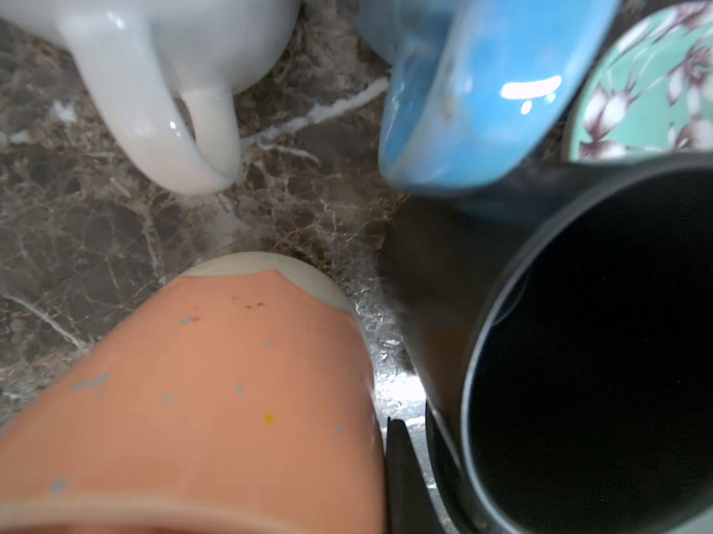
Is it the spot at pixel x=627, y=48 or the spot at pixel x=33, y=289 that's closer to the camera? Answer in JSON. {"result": "spot at pixel x=627, y=48"}
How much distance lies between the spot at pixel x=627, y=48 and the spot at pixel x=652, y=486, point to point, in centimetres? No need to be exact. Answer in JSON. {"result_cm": 14}
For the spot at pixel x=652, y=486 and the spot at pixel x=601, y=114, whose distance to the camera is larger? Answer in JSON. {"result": "spot at pixel x=601, y=114"}
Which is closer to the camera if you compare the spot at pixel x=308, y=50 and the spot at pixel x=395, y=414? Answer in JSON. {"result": "spot at pixel x=308, y=50"}
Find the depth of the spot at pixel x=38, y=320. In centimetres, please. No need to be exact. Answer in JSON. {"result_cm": 14}
